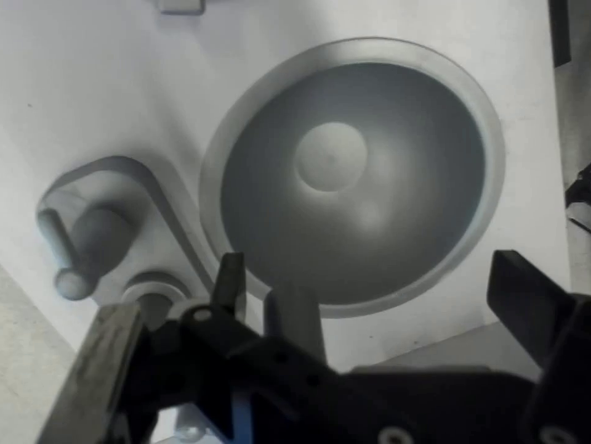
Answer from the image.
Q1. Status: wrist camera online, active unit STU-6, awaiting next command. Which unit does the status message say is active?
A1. The active unit is STU-6.

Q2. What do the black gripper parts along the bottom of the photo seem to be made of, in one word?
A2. Plastic

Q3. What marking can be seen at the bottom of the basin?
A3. There is a plain, paler circle at the bottom of the basin.

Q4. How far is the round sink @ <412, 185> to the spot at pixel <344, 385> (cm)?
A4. 20.2 centimeters

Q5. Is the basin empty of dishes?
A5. Yes, no dishes in it.

